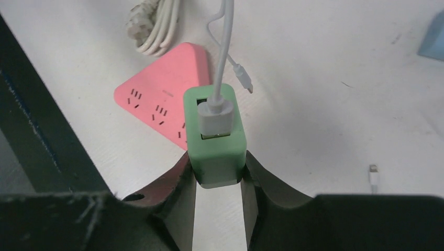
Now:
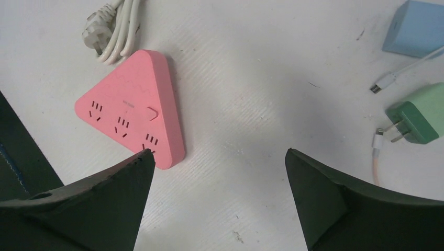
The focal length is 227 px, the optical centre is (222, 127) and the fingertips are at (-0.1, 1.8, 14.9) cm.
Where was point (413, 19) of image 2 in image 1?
out of view
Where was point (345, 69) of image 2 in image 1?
[379, 71]
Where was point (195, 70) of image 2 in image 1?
[231, 64]
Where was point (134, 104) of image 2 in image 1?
[173, 94]
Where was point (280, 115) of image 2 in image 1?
[312, 112]
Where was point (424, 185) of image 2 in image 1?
out of view
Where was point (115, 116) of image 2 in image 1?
[154, 104]
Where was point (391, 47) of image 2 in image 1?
[428, 52]
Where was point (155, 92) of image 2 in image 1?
[196, 84]
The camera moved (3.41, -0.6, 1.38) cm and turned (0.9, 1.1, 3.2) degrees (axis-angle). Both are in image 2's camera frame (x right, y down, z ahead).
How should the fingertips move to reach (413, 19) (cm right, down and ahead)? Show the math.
Same point in image 1: out of view, so can't triangulate
Depth by eye ≈ 19.8 cm
Right of the camera ≈ 16.9 cm
Down from the camera ≈ -9.5 cm
Offset = (right, down, depth) - fingertips = (16.9, -9.5, 19.8) - (-0.1, 1.8, 14.9) = (17.0, -11.3, 4.9) cm
Would the fingertips close on that exact spot? no
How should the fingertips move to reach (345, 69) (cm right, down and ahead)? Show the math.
Same point in image 1: (379, 71)
Lens distortion: small
Corrected for the turn = (379, 71) rotated by (-0.9, -1.1, -3.2) degrees = (369, 67)
Parallax in x = 369 - 345 = 24 px
Pixels from centre = 369 - 222 = 147 px
Depth = (focal length × move right - pixels from centre × move ahead) / parallax = (227 × 3.41 - 147 × 1.38) / 24 = (774.07 - 202.86) / 24 = 571.21 / 24 = 23.8 cm
Right of the camera ≈ 13.1 cm
Down from the camera ≈ -6.2 cm
Offset = (right, down, depth) - fingertips = (13.1, -6.2, 23.8) - (-0.1, 1.8, 14.9) = (13.2, -8.0, 8.9) cm
Would the fingertips close on that exact spot? no
